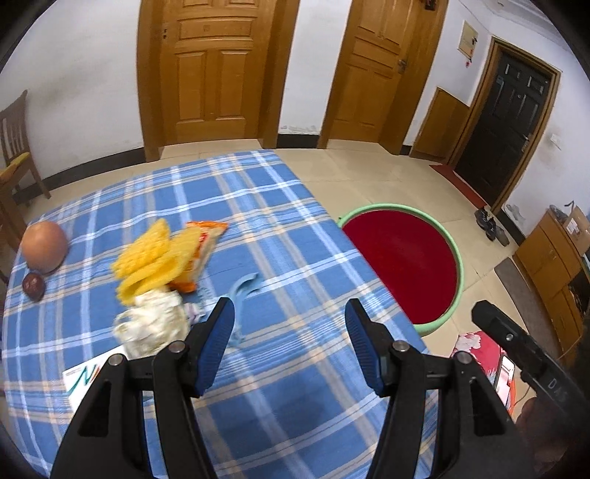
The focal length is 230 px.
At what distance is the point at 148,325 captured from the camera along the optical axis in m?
0.12

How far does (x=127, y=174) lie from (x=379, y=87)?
2255 mm

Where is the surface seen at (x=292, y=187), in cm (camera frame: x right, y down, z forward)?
(0.0, -8.7, 34.4)

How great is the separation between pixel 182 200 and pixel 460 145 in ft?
10.13

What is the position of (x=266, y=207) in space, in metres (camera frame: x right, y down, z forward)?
(-0.036, -0.050, 0.307)

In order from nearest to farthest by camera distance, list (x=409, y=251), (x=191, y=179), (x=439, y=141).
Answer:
1. (x=191, y=179)
2. (x=409, y=251)
3. (x=439, y=141)

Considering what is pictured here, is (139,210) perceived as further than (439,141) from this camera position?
No

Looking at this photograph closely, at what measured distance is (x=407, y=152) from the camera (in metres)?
2.12

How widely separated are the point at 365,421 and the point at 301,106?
1.73m

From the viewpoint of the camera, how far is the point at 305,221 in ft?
0.98

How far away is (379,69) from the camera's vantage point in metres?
1.49

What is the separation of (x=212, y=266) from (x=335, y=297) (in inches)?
5.32

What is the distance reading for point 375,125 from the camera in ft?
6.55

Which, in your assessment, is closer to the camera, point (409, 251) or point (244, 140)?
point (409, 251)

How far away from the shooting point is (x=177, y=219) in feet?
0.88

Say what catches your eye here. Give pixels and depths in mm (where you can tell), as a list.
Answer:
- onion (44,243)
- basin (405,258)
- blue plaid tablecloth (280,235): 276 mm
- light-blue plastic scrap (242,290): 215 mm
- white card (86,379)
- small dark-red fruit (34,285)

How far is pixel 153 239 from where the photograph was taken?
0.16 meters

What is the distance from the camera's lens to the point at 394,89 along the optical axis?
1.71m
